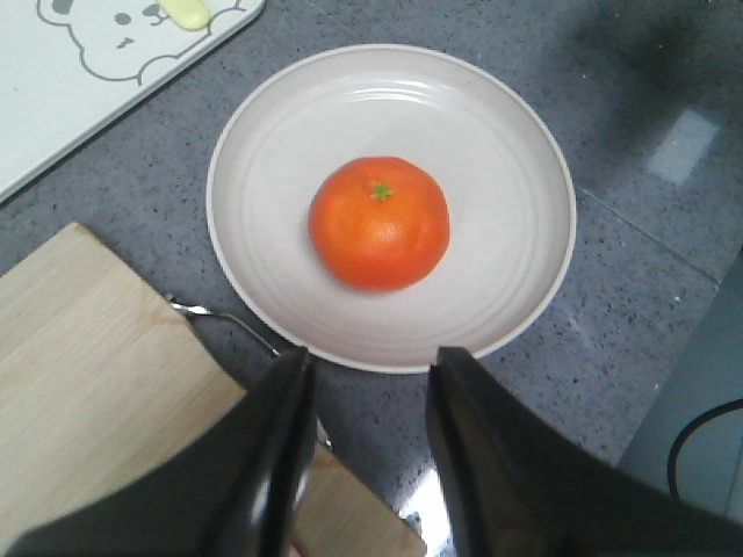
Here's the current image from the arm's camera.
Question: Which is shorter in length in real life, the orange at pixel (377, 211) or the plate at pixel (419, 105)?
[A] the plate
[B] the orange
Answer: [B] the orange

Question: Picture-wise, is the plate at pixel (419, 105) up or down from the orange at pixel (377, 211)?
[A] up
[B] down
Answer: [A] up

